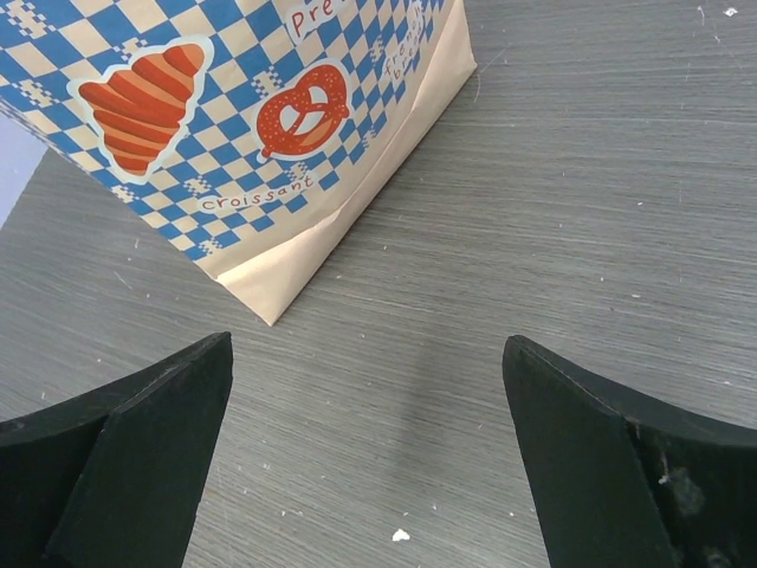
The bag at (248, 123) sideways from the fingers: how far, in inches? 2.2 left
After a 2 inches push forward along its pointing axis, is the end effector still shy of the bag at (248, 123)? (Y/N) Y.
